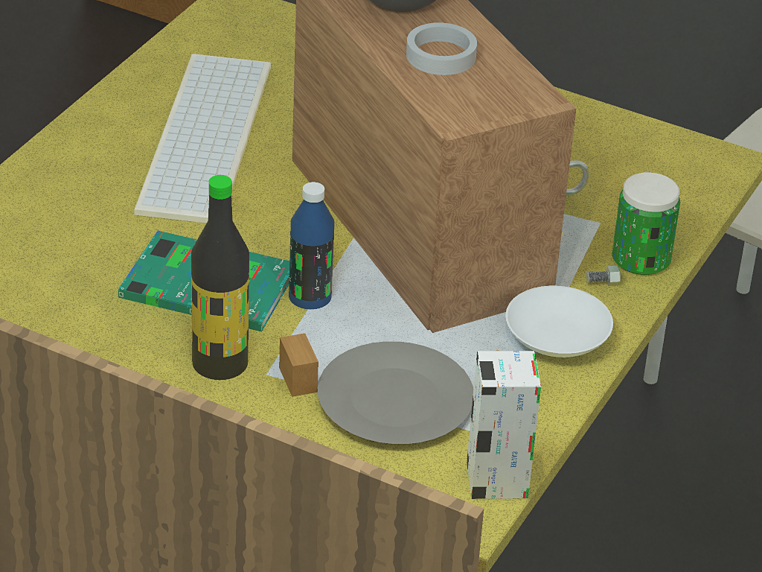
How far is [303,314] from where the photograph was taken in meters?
3.141

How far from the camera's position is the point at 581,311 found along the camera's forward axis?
3.154 meters

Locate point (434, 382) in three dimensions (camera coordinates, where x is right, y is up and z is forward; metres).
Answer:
(0.073, -0.130, 3.030)

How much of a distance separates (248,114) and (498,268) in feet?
1.955

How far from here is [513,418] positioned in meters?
2.779

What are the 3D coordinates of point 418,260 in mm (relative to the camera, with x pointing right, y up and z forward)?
(52, 35, 3093)

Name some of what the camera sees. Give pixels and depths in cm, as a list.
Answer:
- bowl (559,321): 314.8 cm
- box (503,424): 278.5 cm

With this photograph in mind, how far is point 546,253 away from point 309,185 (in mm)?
349

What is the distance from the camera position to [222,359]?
3.000 metres

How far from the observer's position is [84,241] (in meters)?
3.250

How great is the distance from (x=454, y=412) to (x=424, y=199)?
29.0cm

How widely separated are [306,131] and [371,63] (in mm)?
307

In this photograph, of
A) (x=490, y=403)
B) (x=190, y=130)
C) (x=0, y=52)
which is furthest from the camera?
(x=0, y=52)

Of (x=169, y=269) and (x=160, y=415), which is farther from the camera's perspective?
(x=169, y=269)

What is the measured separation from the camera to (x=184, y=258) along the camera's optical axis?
3.204 metres

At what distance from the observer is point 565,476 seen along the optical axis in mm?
4276

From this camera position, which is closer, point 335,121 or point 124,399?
point 124,399

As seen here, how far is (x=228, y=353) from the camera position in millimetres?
2996
